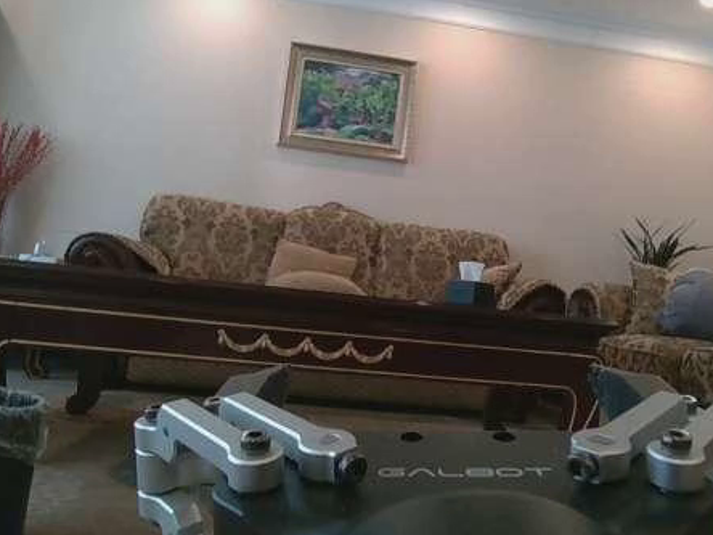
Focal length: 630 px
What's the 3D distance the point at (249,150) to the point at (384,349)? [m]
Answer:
2.44
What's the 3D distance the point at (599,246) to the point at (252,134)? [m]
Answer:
2.29
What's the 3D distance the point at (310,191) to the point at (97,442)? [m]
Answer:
2.19
